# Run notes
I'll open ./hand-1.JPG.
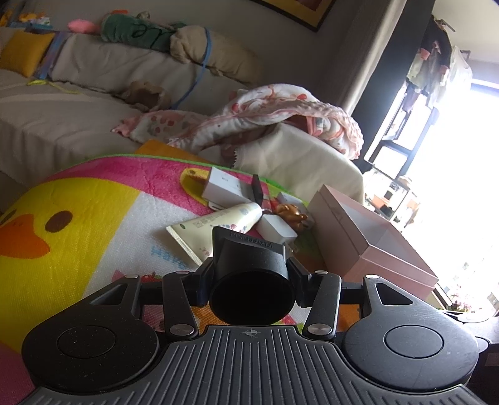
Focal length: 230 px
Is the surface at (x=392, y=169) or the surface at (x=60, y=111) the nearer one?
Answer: The surface at (x=60, y=111) sits closer.
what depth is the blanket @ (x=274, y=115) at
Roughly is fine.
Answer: Looks like 48 centimetres.
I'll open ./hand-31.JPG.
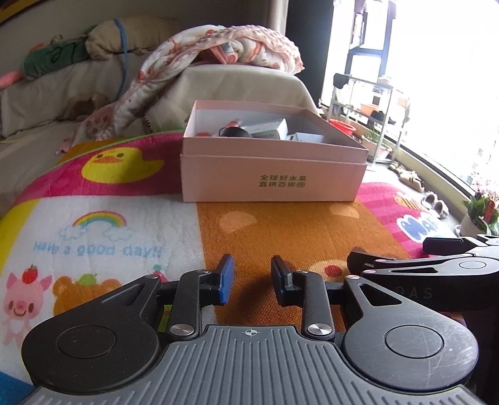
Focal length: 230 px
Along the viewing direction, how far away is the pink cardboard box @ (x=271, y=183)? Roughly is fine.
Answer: Somewhere near 23 centimetres.
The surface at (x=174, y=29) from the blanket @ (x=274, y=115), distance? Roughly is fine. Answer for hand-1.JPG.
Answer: Best guess: 81 centimetres.
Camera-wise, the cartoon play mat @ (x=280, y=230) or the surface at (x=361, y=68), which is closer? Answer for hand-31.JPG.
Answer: The cartoon play mat @ (x=280, y=230) is closer.
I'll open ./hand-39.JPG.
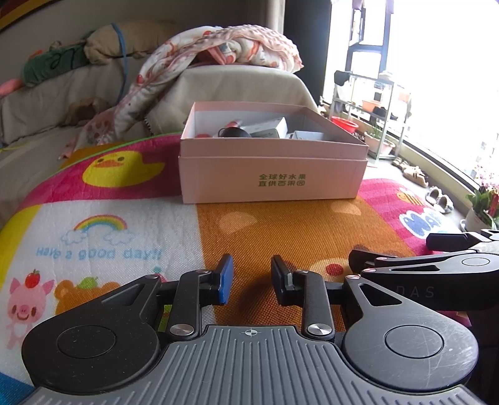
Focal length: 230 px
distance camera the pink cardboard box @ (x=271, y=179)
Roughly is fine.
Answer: Looks like 23 centimetres.
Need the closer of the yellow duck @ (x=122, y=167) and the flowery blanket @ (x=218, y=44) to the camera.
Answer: The yellow duck is closest.
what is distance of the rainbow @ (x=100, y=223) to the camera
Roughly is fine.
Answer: It's roughly 19 centimetres from the lens.
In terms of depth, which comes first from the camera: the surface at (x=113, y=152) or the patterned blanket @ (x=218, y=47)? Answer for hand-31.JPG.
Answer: The surface at (x=113, y=152).
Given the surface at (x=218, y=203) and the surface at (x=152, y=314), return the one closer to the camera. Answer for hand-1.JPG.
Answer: The surface at (x=152, y=314), I think.
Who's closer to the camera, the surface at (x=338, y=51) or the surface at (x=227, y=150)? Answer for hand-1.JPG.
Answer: The surface at (x=227, y=150), by the look of it.
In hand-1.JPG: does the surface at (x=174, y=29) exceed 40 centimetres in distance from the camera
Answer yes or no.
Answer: Yes.
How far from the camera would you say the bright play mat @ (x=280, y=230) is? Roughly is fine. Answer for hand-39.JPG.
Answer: Depth: 21 centimetres.
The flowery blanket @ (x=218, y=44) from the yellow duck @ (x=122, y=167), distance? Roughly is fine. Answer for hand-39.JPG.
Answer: The distance is about 31 centimetres.
